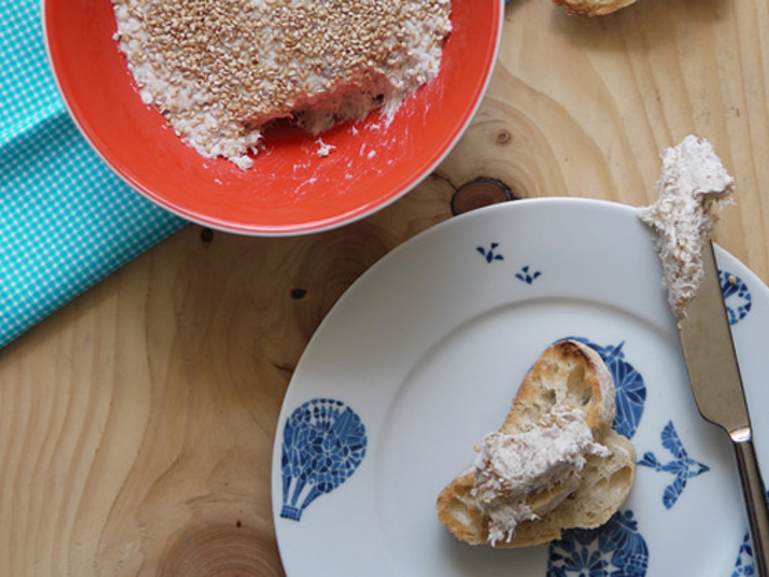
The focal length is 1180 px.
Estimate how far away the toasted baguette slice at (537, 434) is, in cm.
45.1
